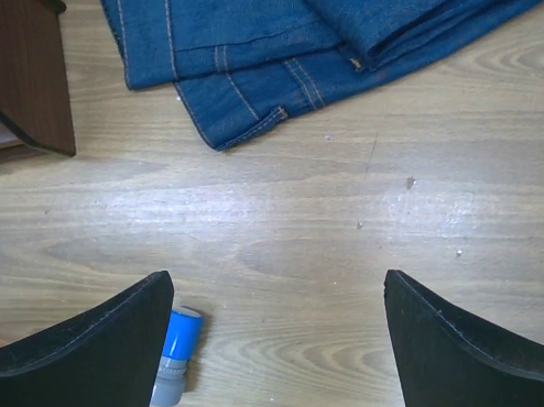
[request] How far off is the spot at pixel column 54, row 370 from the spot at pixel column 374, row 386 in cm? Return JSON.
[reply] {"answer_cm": 26.1}
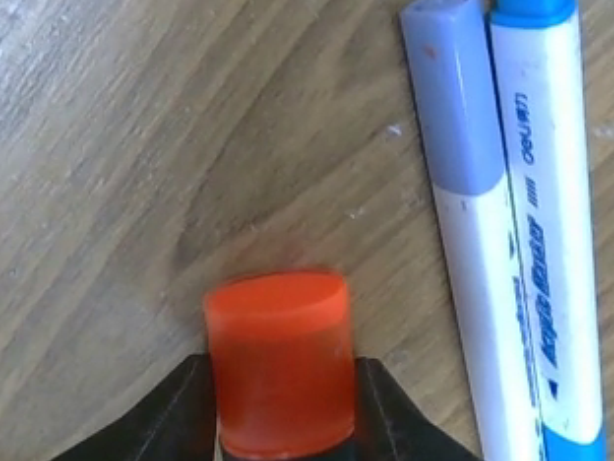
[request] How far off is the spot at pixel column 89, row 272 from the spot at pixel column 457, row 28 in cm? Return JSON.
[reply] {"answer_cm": 7.8}
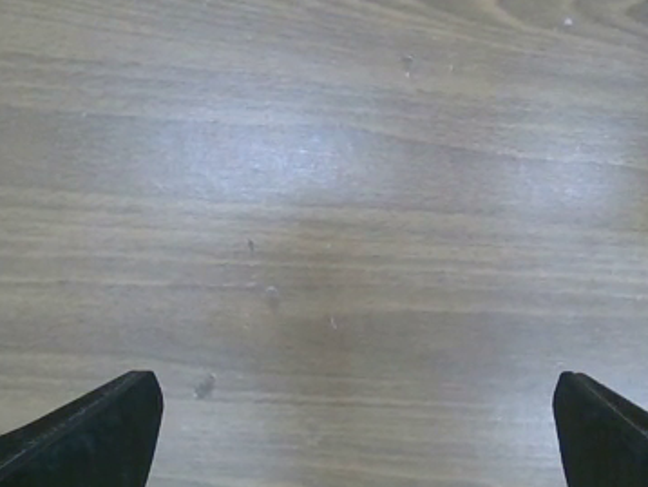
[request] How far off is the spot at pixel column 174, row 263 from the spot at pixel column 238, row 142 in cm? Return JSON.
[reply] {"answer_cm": 5.6}
